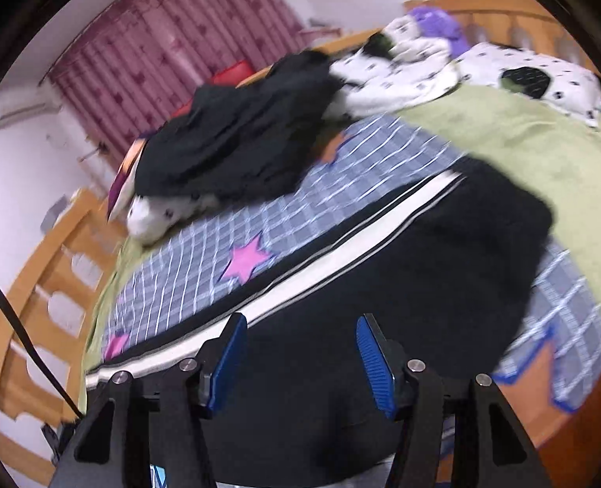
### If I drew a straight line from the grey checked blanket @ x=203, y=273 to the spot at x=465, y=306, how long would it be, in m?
0.451m

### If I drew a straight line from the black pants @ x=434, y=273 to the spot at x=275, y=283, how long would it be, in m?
0.202m

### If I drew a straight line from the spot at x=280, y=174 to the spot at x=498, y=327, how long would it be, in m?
0.450m

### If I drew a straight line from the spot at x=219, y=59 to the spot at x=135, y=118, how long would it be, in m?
0.979m

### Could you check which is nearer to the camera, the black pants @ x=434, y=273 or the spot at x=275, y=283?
the black pants @ x=434, y=273

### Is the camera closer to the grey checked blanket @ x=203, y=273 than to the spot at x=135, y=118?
yes

